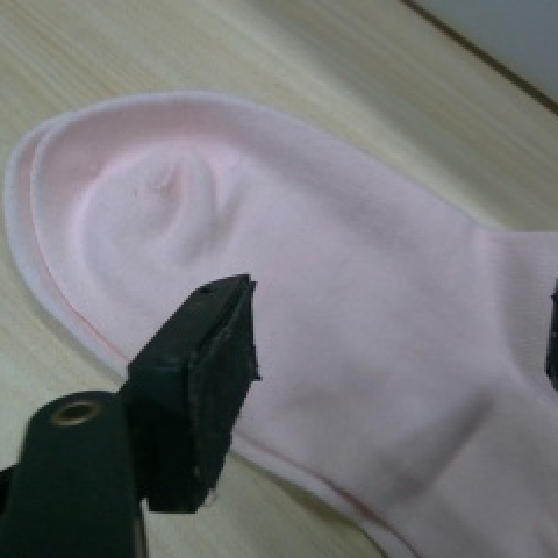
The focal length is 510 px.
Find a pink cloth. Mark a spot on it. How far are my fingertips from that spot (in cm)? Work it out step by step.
Where the fingertips would meet: at (397, 308), depth ≈ 11.2 cm
Pink cloth: at (177, 191), depth ≈ 15.1 cm
Ahead = object depth - fingertip depth = 15.1 - 11.2 = 3.9 cm
Right of the fingertips ≈ -6.3 cm
Down from the fingertips ≈ -3.3 cm
Distance = sqrt(ahead^2 + right^2 + down^2) = sqrt(3.9^2 + (-6.3)^2 + (-3.3)^2) = 8.1 cm
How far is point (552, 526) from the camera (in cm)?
12.0
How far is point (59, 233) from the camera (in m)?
0.145
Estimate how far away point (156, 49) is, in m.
0.172
